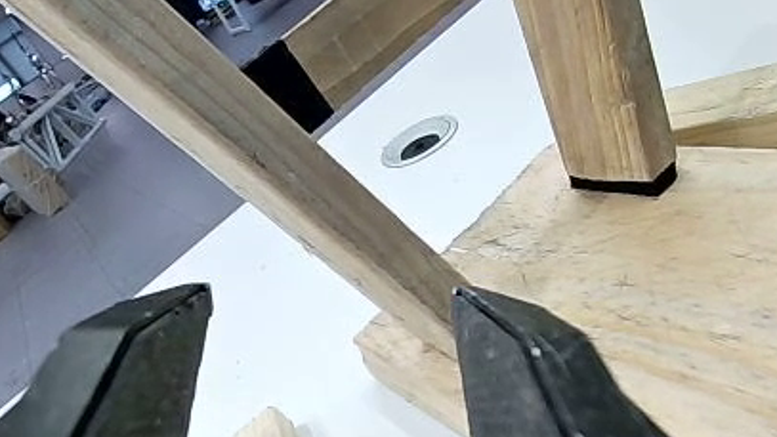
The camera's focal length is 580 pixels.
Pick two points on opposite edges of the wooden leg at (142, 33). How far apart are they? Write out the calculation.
Physical size ≈ 2.1 cm
Edges: (103, 83), (165, 5)
Apparent size = √((165 − 103)² + (83 − 5)²) = 100 px
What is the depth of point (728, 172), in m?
0.198
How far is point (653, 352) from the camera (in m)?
0.162
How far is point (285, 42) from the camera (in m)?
0.151
